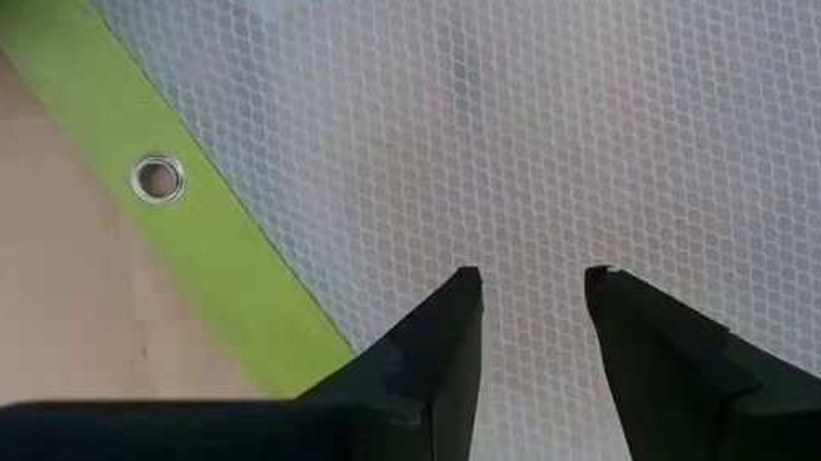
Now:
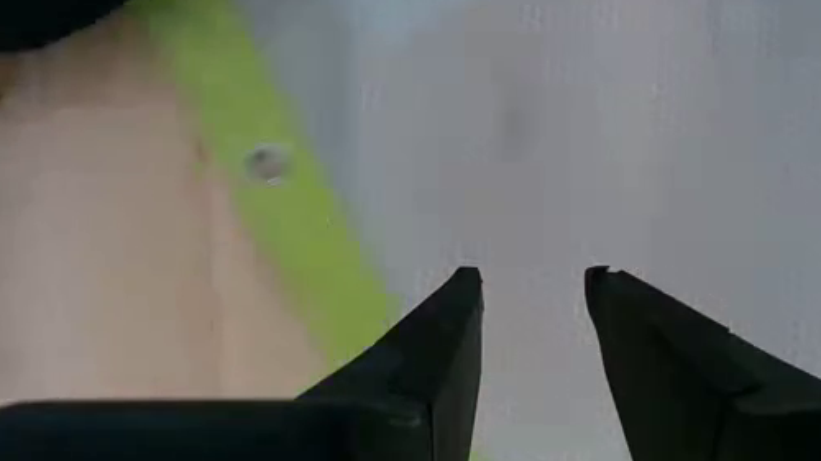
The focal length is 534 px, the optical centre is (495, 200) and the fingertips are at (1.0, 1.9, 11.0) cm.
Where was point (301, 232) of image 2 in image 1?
[212, 252]
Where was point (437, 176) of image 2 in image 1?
[370, 171]
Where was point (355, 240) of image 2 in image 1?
[278, 254]
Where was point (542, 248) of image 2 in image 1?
[515, 247]
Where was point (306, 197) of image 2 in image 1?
[212, 211]
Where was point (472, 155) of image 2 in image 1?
[410, 142]
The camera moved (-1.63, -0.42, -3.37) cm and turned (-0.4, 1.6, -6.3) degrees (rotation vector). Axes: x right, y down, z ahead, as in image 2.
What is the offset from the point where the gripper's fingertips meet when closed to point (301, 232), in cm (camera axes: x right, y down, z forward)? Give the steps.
In image 1: (212, 252)
Lens distortion: small
Corrected for the turn = (212, 252) rotated by (0.4, -1.6, 6.3) degrees = (189, 216)
Parallax in x = 189 − 301 = -112 px
Pixels from centre = 189 − 495 = -306 px
Depth = (focal length × move right − pixels from centre × move ahead) ÷ parallax = (534 × (-1.63) − (-306) × (-3.37)) ÷ (-112) = (-870.42 − 1031.22) ÷ (-112) = -1901.64 ÷ (-112) = 17.0 cm
Right of the camera = (x − centre x) × depth ÷ focal length = (301 − 495) × 17.0 ÷ 534 = -6.2 cm
Down from the camera = (y − centre y) × depth ÷ focal length = (232 − 200) × 17.0 ÷ 534 = 1.0 cm
Offset = (right, down, depth) − fingertips = (-6.2, 1.0, 17.0) − (1.0, 1.9, 11.0) = (-7.2, -0.9, 6.0) cm
Between the fingers? no
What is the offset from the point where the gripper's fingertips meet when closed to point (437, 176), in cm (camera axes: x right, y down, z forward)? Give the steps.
In image 1: (370, 171)
Lens distortion: small
Corrected for the turn = (370, 171) rotated by (0.4, -1.6, 6.3) degrees = (358, 153)
Parallax in x = 358 − 437 = -79 px
Pixels from centre = 358 − 495 = -137 px
Depth = (focal length × move right − pixels from centre × move ahead) ÷ parallax = (534 × (-1.63) − (-137) × (-3.37)) ÷ (-79) = (-870.42 − 461.69) ÷ (-79) = -1332.11 ÷ (-79) = 16.9 cm
Right of the camera = (x − centre x) × depth ÷ focal length = (437 − 495) × 16.9 ÷ 534 = -1.8 cm
Down from the camera = (y − centre y) × depth ÷ focal length = (176 − 200) × 16.9 ÷ 534 = -0.8 cm
Offset = (right, down, depth) − fingertips = (-1.8, -0.8, 16.9) − (1.0, 1.9, 11.0) = (-2.8, -2.7, 5.9) cm
Between the fingers? no
